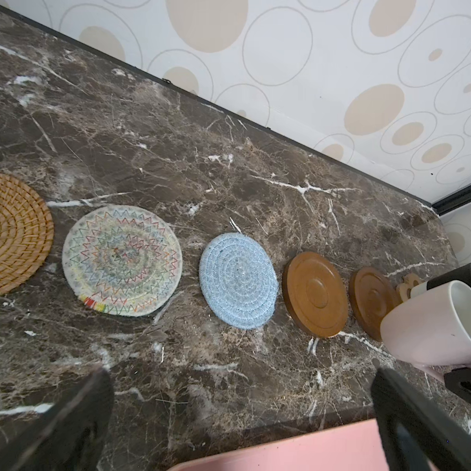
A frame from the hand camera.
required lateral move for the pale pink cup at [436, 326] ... right
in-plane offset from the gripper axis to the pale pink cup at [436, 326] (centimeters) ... right 21.5, then down 12.5
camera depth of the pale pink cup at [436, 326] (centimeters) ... 29.1
